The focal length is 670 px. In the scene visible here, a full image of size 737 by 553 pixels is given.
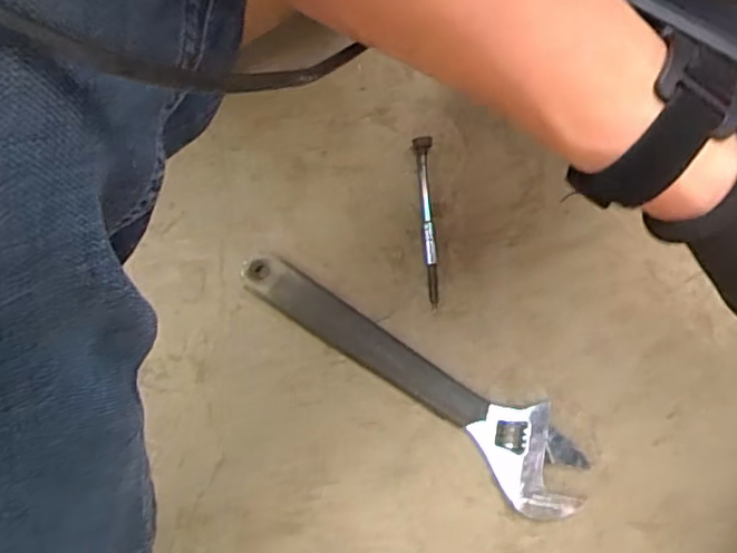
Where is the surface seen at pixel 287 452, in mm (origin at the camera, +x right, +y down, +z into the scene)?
(-60, 130, 495)

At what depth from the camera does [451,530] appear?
1.559 feet

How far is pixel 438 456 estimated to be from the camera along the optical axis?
1.608 ft

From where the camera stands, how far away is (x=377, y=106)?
564 millimetres

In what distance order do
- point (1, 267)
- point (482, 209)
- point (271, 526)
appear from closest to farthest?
point (1, 267)
point (271, 526)
point (482, 209)

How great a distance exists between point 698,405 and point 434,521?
21.5cm

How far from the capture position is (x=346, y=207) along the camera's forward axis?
21.61 inches

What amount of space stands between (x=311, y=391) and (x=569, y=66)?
33.9 cm

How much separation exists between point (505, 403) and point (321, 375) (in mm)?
139

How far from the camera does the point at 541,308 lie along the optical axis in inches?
20.47

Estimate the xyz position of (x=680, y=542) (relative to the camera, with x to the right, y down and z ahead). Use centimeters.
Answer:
(22.1, 18.8, 47.3)

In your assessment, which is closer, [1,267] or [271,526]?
[1,267]

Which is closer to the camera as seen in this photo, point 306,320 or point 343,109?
point 306,320

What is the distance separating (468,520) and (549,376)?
121mm

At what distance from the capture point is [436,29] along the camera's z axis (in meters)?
0.226

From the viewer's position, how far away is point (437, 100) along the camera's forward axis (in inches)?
22.18

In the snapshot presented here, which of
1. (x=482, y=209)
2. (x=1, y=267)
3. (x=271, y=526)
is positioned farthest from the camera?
(x=482, y=209)

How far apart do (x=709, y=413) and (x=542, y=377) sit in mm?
124

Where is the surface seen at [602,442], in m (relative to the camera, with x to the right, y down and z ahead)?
(0.172, 0.122, 0.491)

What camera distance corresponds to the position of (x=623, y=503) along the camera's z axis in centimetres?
48.0

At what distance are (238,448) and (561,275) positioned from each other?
0.281 meters

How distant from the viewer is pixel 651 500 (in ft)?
1.578

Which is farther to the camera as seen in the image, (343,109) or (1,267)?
(343,109)
